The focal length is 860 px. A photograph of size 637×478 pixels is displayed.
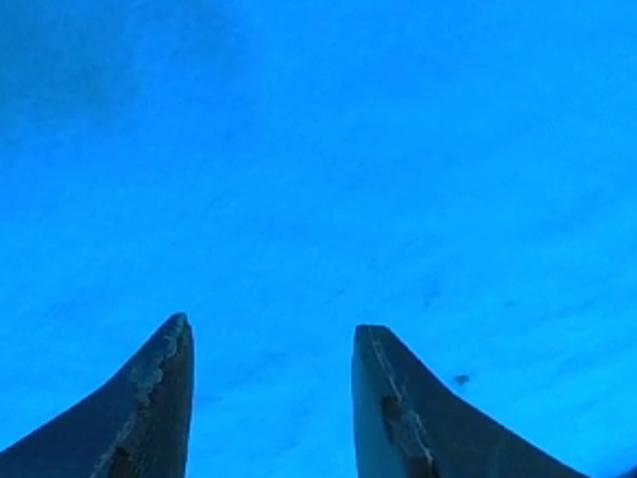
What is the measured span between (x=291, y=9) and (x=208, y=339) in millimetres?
92

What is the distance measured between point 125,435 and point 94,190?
105 millimetres

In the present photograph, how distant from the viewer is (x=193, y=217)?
202 millimetres

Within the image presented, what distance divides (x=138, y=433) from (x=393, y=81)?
0.417 ft

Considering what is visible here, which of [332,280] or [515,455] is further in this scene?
[332,280]

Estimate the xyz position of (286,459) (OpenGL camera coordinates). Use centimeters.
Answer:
(-1.0, -7.0, -27.2)

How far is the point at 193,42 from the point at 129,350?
85mm

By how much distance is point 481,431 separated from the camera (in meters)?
0.10

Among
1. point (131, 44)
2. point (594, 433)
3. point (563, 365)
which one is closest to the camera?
point (131, 44)

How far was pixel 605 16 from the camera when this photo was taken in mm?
212

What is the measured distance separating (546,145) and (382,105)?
0.179ft

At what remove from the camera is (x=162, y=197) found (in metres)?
0.20

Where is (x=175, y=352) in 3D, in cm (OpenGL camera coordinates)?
(-2.1, -1.7, -12.6)

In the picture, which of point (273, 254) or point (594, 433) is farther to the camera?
point (594, 433)

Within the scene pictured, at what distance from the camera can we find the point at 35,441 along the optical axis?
91 millimetres

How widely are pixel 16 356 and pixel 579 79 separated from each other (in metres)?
0.16

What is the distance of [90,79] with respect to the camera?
0.17 metres

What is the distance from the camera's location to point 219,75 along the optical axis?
0.597 feet

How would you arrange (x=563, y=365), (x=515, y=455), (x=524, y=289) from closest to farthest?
1. (x=515, y=455)
2. (x=524, y=289)
3. (x=563, y=365)

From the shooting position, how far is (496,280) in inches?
10.13

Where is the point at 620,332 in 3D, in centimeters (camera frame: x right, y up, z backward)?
(10.5, -3.2, -30.0)

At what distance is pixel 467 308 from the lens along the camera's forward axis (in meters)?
0.26

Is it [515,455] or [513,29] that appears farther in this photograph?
[513,29]
